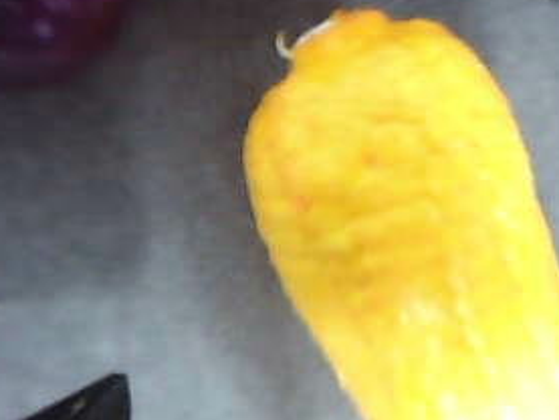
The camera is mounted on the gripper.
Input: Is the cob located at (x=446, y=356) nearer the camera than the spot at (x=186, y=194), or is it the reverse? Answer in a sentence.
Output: The closer one is the cob located at (x=446, y=356).
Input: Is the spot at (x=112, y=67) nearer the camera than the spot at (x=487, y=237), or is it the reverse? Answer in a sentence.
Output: The closer one is the spot at (x=487, y=237).
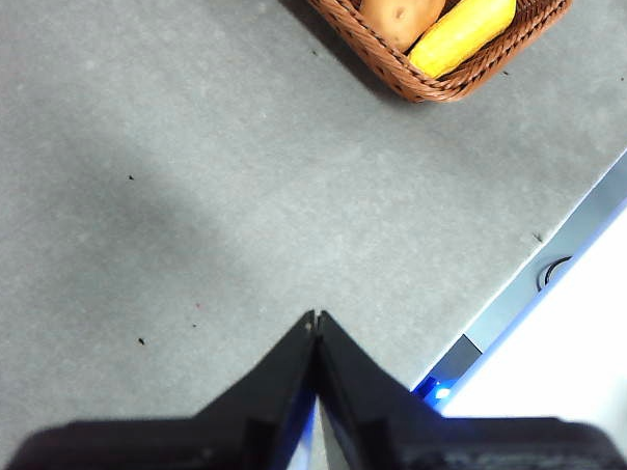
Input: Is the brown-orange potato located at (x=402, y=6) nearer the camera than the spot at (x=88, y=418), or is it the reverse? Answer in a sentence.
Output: The closer one is the spot at (x=88, y=418).
